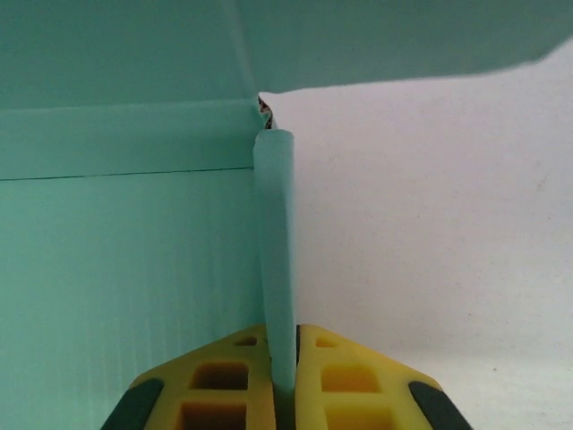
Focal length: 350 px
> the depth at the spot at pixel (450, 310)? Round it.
11 cm
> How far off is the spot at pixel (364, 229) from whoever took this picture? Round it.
11 cm
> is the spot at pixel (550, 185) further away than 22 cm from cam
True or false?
False
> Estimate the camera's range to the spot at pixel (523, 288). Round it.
11 cm
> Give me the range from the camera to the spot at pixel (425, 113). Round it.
11 cm
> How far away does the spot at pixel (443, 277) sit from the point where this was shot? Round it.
11 cm
